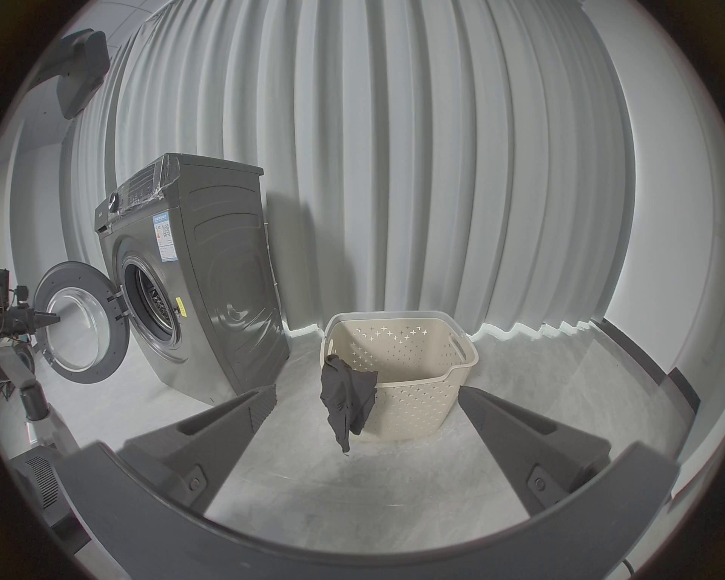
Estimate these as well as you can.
**Question:** From where this photo was taken, how far away is pixel x=493, y=159 (millimetres)? A rough figure will do. Digits only.
**Answer:** 665

**Question:** What is the depth value of pixel x=400, y=407 (millimetres)? A rough figure will do. Digits only.
**Answer:** 443

**Question:** What distance separates pixel x=400, y=407 from pixel x=488, y=335 (millimetres)? A rough figure will do. Digits only.
**Answer:** 876

**Question:** How far is pixel x=466, y=369 to pixel x=480, y=196 (millimetres)? A rough figure will do. Digits only.
**Answer:** 775

**Question:** For this photo, is pixel x=232, y=287 or pixel x=480, y=196 closer to the camera?
**Answer:** pixel x=232, y=287

**Question:** which is deeper pixel x=299, y=445 or pixel x=488, y=335
**Answer:** pixel x=488, y=335

**Question:** Is pixel x=466, y=369 less than 900 millimetres out from the lens?
**Answer:** yes

**Question:** How much distance lies between pixel x=299, y=445 and pixel x=232, y=287, point to point (millimetres)? A rough figure will do. Digits only.
**Answer:** 552

